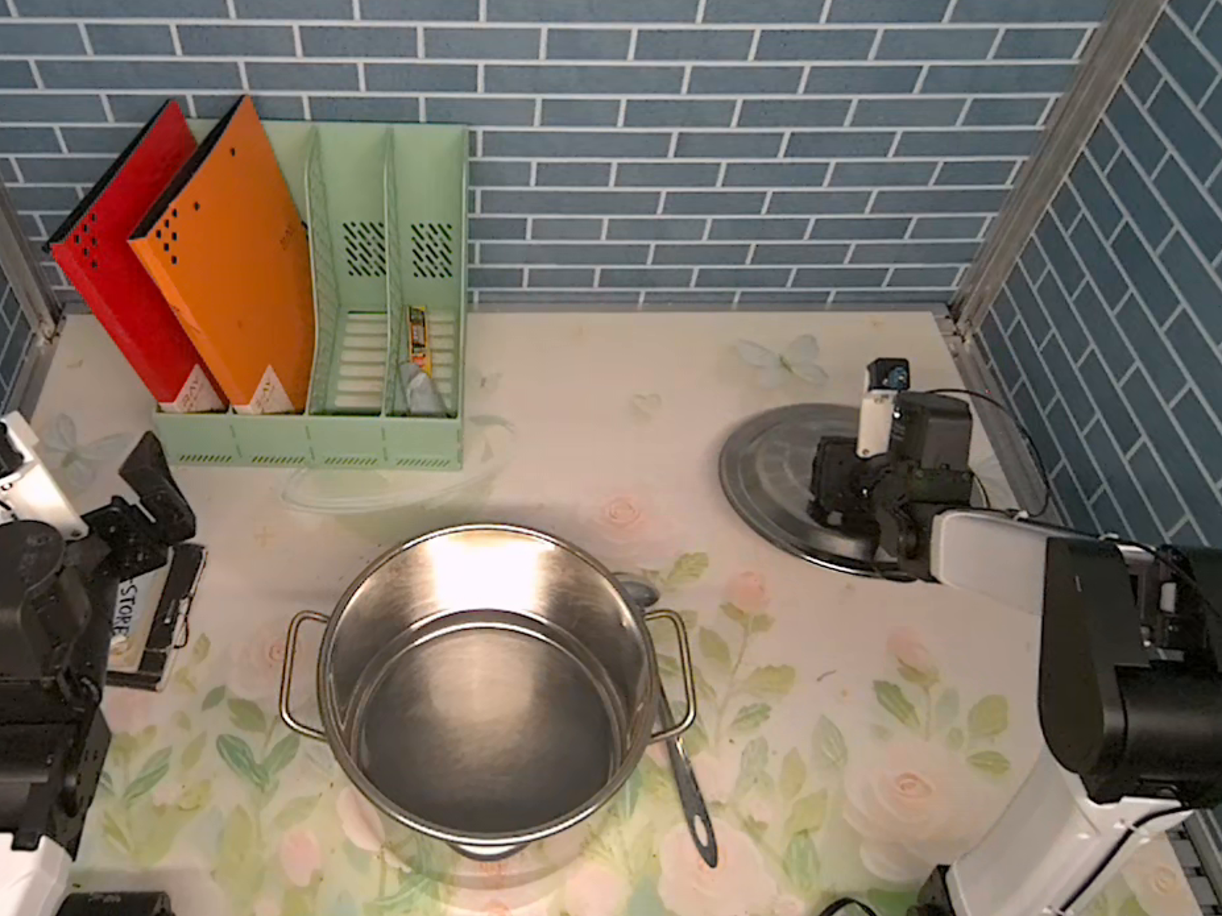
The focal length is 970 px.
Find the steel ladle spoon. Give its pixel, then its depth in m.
(698, 816), 0.840 m
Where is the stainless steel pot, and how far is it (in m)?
(487, 691), 0.926 m
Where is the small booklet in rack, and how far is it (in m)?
(423, 396), 1.119 m
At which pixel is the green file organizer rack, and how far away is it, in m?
(388, 338), 1.161 m
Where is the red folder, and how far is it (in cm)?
(95, 258), 88.8 cm
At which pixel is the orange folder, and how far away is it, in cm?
(230, 237), 91.7 cm
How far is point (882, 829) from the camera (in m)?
0.844
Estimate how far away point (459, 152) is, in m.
1.057
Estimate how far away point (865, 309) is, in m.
1.269
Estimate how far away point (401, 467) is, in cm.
106.1
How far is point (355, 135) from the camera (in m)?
1.040
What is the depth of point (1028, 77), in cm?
102.3
